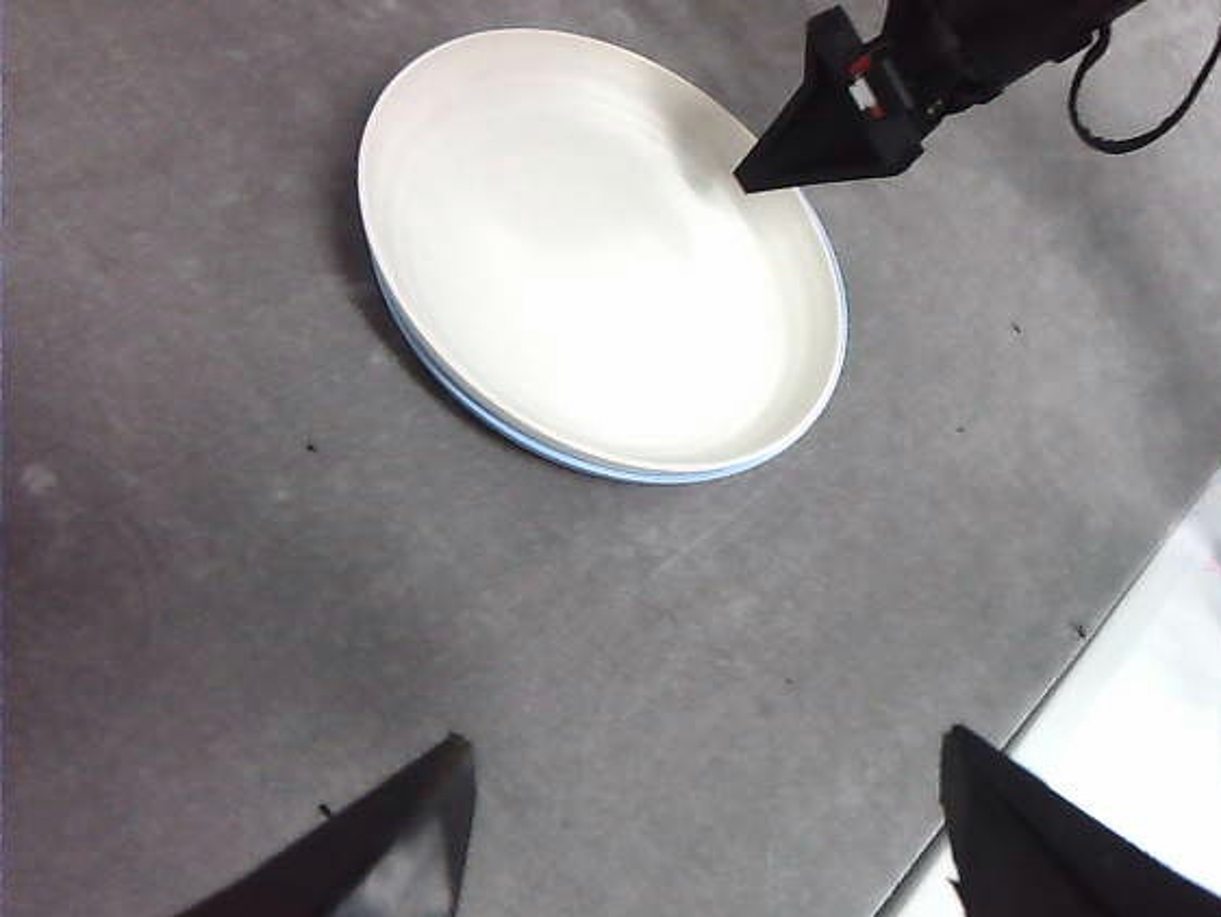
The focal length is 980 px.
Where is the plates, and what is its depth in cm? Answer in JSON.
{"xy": [598, 248], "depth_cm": 42.0}
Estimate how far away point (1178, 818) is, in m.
0.428
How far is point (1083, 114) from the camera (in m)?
0.607
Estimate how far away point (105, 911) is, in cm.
27.1
